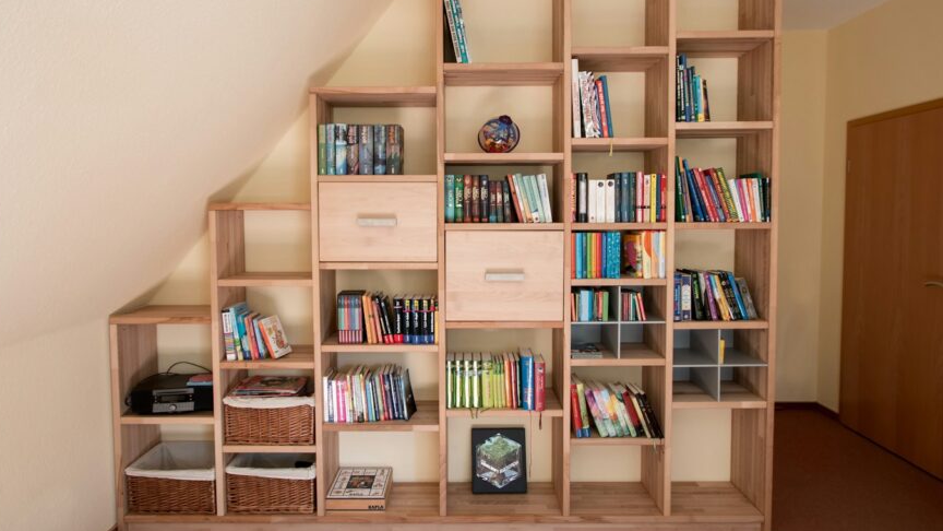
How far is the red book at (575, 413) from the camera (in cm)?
215.2
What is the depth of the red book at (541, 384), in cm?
211.3
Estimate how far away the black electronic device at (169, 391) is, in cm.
213.5
